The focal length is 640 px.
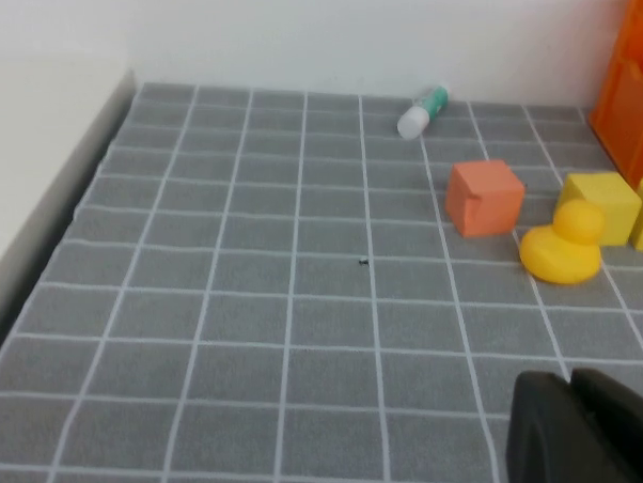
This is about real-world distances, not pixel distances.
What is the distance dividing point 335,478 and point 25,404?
0.165m

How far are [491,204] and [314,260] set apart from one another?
134 mm

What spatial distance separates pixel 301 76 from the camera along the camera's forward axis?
2.092 feet

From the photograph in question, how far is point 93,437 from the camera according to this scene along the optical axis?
12.60 inches

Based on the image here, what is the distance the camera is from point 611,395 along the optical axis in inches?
3.91

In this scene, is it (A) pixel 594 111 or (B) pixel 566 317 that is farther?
(A) pixel 594 111

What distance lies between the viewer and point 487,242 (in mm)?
466

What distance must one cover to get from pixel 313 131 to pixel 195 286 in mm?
227

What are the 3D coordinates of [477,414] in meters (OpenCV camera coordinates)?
(0.083, 0.092, 0.343)

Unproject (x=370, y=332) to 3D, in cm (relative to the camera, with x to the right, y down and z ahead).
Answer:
(2.9, 5.5, 38.6)

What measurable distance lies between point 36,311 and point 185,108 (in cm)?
27.8

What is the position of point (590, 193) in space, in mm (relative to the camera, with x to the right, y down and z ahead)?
(182, -32, 445)

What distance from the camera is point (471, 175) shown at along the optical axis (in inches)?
18.28

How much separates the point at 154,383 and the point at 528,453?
0.916ft

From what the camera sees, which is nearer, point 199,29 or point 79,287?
point 79,287

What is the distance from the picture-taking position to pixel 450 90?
639 millimetres

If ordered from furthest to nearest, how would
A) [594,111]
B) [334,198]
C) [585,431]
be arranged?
[594,111] → [334,198] → [585,431]

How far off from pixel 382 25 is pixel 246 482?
1.453ft

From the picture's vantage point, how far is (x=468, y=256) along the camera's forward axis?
1.479ft

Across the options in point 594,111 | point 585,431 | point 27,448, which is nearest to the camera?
point 585,431

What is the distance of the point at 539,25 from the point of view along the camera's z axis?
0.597 meters

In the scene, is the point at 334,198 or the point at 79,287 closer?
the point at 79,287

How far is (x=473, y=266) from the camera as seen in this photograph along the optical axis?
44.2 centimetres
